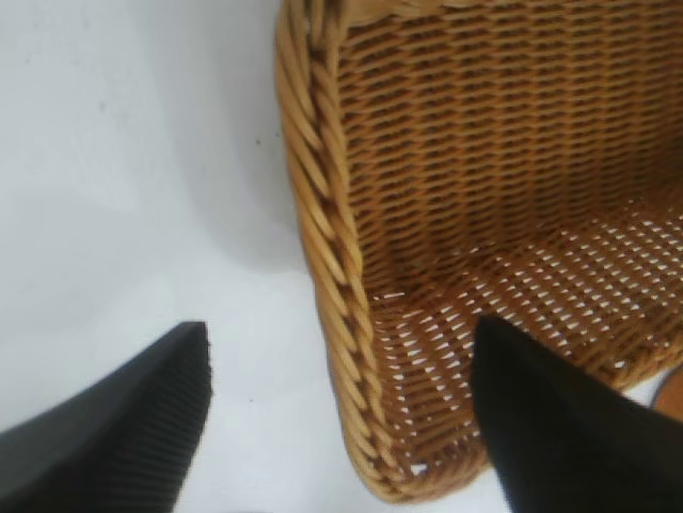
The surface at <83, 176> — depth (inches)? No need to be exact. The depth is 8 inches.
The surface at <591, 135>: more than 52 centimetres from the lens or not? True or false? False
